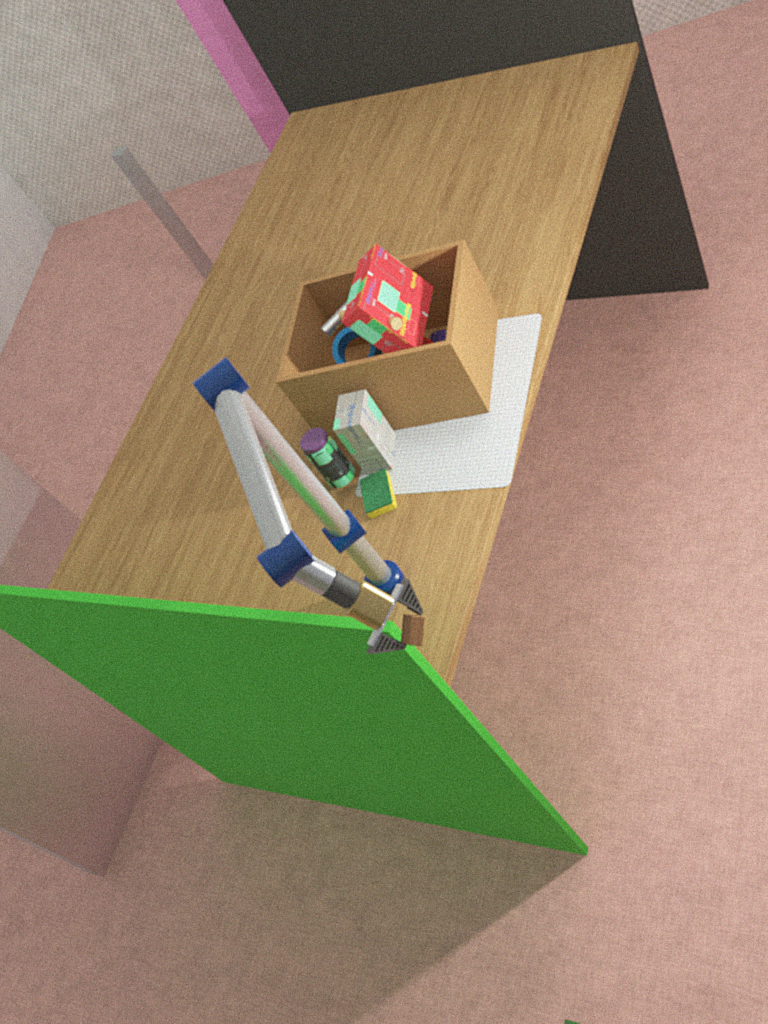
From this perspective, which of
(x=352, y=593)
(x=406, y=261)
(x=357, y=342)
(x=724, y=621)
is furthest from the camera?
(x=724, y=621)

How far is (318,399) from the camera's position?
2.259 meters

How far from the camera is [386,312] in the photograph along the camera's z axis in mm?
2122

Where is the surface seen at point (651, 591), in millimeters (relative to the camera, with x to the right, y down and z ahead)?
(732, 217, 2881)

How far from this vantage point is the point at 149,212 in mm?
5265

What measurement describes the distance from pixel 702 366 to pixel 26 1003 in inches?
107.40

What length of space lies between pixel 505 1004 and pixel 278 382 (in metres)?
1.518

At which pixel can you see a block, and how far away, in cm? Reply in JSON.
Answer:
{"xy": [412, 629], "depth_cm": 156.4}

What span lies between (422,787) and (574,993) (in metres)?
0.568

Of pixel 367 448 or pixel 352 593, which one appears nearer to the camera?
pixel 352 593

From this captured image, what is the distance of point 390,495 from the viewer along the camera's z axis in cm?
217.7

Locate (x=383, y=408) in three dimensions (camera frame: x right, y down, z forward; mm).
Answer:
(-1, -222, 2257)

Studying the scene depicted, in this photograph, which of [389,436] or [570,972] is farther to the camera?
[570,972]

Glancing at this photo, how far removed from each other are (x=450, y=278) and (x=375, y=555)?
691 millimetres

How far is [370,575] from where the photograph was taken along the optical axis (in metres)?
2.020

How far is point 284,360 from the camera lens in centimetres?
225.9

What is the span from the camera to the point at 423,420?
2.274 m

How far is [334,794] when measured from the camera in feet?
9.255
